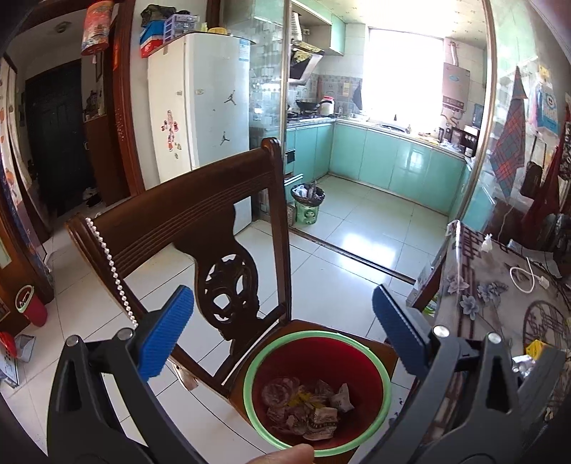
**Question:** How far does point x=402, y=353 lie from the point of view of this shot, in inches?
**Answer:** 2.7 in

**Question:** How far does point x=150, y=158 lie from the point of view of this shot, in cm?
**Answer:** 141.9 cm

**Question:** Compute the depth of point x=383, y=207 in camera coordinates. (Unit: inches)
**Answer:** 87.1 in

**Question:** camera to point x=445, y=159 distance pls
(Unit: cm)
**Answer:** 187.0 cm

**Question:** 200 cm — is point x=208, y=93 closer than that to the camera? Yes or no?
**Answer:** yes

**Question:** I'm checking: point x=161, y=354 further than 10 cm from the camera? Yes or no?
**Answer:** no

